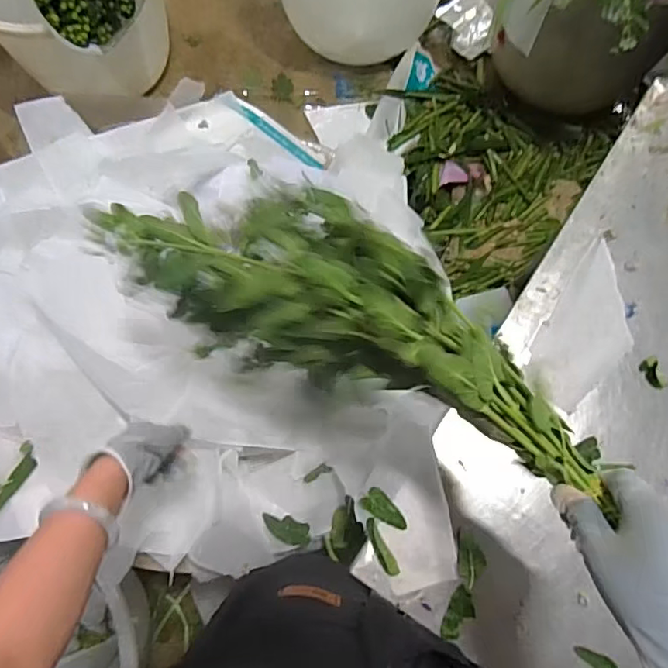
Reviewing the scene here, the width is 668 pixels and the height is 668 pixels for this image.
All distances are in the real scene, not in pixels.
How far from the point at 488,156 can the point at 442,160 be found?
141 mm

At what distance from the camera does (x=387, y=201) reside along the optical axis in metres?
0.90

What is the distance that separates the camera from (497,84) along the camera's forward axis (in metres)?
1.67

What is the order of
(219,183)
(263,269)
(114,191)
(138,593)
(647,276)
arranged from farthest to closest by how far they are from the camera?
1. (138,593)
2. (219,183)
3. (114,191)
4. (647,276)
5. (263,269)

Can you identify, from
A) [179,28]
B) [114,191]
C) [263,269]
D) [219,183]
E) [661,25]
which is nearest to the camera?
[263,269]

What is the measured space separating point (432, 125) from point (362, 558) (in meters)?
1.39

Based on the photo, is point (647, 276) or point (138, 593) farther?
point (138, 593)

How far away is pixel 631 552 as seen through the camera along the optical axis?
0.33 meters

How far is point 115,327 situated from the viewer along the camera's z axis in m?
0.73

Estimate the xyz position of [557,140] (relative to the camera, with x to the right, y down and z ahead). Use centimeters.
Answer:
(67.5, -58.3, 162.4)

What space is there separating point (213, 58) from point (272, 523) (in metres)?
1.59

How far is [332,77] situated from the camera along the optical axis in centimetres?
175.6

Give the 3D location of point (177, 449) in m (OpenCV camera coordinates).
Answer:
(-0.179, 0.131, 0.611)

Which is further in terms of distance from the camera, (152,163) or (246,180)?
(246,180)

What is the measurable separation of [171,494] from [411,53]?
1514mm

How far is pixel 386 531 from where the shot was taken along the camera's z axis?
597mm

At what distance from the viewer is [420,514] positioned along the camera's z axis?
1.967 ft

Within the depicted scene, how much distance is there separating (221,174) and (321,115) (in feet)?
2.73

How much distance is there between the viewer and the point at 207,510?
718mm

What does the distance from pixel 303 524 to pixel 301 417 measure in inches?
5.63

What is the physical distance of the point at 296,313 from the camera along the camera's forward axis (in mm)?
483

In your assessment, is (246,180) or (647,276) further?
(246,180)

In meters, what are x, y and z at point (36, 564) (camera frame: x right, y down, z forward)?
(-0.213, 0.165, 0.383)
